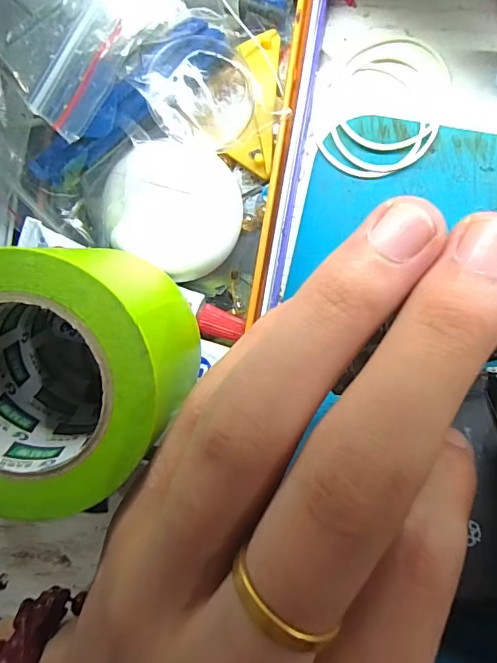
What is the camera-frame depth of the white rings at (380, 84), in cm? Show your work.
Edge pixels: (383, 37), (383, 178)
Physical size across the view ≈ 4.9 cm
Size in pixels = 178 − 37 = 141 px
Focal length ≈ 450 px
Distance from the camera = focal length × physical size ÷ size in pixels = 450 × 4.9 ÷ 141 = 15.6 cm
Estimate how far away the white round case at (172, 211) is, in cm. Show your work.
Edge pixels: (173, 140), (173, 280)
Physical size across the view ≈ 4.7 cm
Size in pixels = 280 − 140 = 140 px
Distance from the camera = focal length × physical size ÷ size in pixels = 450 × 4.7 ÷ 140 = 15.1 cm
